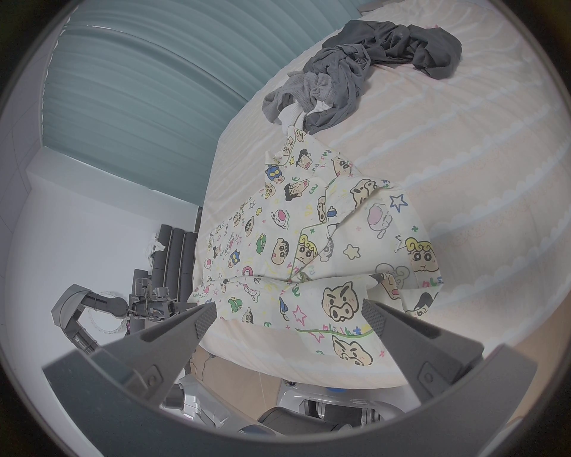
Distance of the spot at pixel (410,210) from the lens (centimetres)? Roughly is fine.
16 centimetres
Distance of the spot at pixel (191,113) from the lens (centimetres)? Roughly is fine.
109 centimetres
Distance of the spot at pixel (341,297) from the lens (centimetres)? Roughly is fine.
14 centimetres
Distance of the spot at pixel (257,172) from the lens (centimetres)? Roughly is fine.
47 centimetres
Distance of the spot at pixel (272,186) from the lens (centimetres)? Roughly is fine.
36 centimetres
Distance of the spot at pixel (215,343) from the lens (centimetres)? Roughly is fine.
38 centimetres
